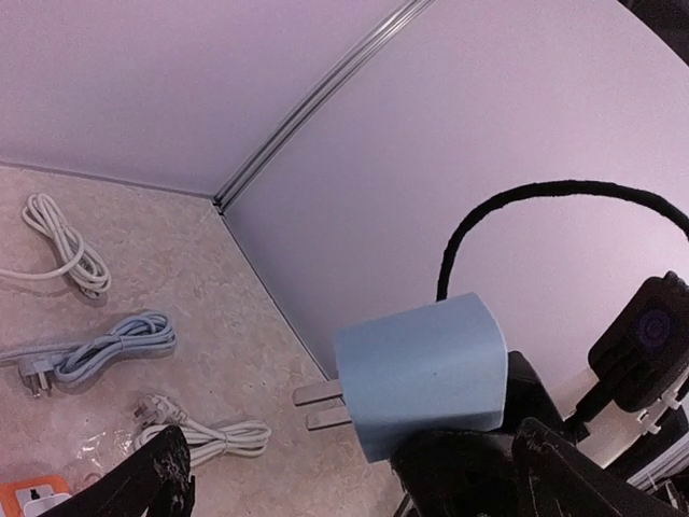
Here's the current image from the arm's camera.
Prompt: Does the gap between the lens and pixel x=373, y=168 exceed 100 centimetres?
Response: no

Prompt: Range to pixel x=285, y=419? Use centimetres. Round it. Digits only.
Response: 51

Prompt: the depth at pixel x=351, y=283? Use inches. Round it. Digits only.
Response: 29

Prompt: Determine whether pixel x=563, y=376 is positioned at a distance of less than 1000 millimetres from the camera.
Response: yes

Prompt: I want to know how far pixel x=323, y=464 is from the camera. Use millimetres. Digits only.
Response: 500

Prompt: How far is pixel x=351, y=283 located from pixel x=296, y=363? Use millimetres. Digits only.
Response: 191

